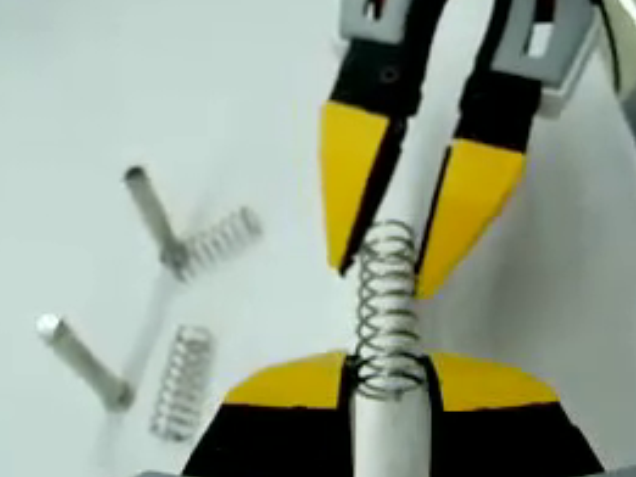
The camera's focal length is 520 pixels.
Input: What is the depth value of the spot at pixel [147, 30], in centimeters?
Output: 47.8 centimeters, roughly.
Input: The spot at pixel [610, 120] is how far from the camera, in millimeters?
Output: The spot at pixel [610, 120] sits about 284 millimeters away.
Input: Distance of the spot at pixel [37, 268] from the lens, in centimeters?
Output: The camera is 27.3 centimeters from the spot at pixel [37, 268].
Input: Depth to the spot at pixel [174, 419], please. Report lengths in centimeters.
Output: The depth is 20.7 centimeters.
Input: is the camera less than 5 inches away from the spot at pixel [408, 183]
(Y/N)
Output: N
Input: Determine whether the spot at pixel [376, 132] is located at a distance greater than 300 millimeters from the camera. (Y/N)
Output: N
